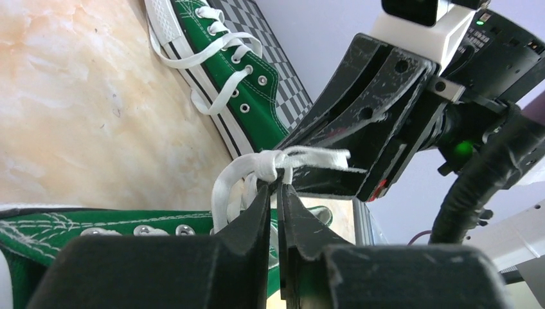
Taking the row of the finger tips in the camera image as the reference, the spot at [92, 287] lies below it.
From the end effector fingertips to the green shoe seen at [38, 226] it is 9.8 cm.
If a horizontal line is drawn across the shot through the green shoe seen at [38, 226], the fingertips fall above it.
